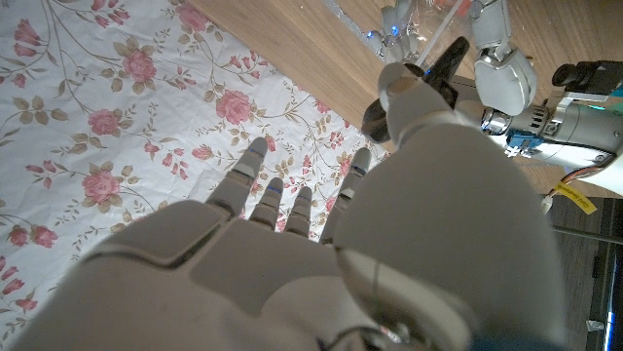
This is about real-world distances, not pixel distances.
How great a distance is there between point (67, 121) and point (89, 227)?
19.1cm

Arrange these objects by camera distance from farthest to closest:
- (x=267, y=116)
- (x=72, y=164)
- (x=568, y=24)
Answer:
(x=267, y=116)
(x=72, y=164)
(x=568, y=24)

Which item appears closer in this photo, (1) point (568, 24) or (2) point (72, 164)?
(1) point (568, 24)

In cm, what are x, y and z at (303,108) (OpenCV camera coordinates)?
(-3.6, -20.4, 64.4)

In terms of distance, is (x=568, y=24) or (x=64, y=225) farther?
(x=64, y=225)

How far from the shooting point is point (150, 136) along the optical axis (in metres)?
0.466

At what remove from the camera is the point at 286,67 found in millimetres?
566

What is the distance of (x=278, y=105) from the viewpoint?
0.606 m

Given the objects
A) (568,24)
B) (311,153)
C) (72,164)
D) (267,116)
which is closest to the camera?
(568,24)

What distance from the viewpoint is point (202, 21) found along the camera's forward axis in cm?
50.5

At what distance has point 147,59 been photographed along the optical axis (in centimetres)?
46.0

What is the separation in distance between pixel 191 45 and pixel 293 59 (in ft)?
0.768

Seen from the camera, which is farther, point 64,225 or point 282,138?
point 282,138

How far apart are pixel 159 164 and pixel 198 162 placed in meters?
0.076

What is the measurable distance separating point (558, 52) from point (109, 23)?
30.33 inches

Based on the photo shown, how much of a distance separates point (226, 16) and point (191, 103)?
7.59 inches

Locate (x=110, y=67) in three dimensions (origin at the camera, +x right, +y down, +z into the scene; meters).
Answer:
(-0.409, -0.213, 0.432)

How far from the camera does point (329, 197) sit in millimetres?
715

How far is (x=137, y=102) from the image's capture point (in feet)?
1.494

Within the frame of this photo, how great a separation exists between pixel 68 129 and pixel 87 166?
0.068 metres

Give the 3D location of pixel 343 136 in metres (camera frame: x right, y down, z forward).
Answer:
(0.093, -0.143, 0.725)

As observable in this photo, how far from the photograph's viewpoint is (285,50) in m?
0.504

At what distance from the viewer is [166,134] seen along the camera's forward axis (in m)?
0.481
